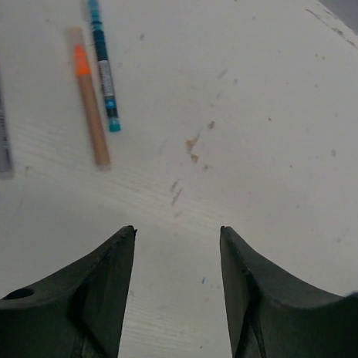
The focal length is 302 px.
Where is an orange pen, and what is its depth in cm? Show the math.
Pixel: (88, 105)
Endpoints: (72, 27), (104, 167)
Span in the image = √((104 - 72)² + (167 - 27)²) = 144 px
Physical span ≈ 12.0 cm
Depth = focal length · physical span / span in the image = 302 · 12.0 / 144 = 25.2 cm
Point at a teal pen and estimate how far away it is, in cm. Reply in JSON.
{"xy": [104, 64], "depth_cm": 25.1}
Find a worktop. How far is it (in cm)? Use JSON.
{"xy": [290, 148], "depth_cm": 33.2}
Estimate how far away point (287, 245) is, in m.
0.328
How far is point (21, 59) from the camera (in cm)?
23.4
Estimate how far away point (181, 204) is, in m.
0.283
